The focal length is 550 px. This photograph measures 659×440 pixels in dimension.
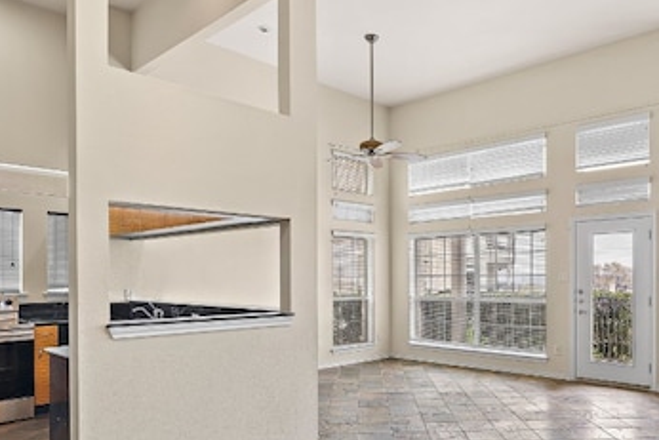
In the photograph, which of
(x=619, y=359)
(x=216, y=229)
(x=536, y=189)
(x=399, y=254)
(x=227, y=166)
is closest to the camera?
(x=227, y=166)

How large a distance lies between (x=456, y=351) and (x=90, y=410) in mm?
5373

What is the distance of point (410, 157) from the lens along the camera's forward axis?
6.01 m

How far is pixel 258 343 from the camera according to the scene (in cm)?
342

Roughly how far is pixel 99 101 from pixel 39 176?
3102mm

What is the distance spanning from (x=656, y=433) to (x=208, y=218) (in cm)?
380

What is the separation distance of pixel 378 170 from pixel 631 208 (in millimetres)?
3643

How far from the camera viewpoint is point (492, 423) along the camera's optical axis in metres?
4.31

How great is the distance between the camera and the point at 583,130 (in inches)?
245

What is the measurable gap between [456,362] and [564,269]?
6.60 feet

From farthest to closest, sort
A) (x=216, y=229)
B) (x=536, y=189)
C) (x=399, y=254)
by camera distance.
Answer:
(x=399, y=254), (x=536, y=189), (x=216, y=229)

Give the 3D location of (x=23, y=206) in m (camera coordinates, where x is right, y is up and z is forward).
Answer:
(-2.76, 0.08, 5.52)

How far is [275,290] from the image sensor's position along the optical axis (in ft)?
22.1

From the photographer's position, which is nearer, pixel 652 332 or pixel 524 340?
pixel 652 332

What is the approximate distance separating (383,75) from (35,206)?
425 centimetres

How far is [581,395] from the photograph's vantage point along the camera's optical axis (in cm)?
518

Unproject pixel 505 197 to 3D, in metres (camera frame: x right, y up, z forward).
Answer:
(2.33, 0.29, 6.97)

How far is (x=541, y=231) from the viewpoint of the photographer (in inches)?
258

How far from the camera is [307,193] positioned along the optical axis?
379 centimetres

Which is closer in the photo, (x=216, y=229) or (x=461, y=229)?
(x=216, y=229)

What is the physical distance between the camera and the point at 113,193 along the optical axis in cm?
298

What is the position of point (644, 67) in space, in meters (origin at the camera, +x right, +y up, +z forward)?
(3.41, 1.64, 5.69)
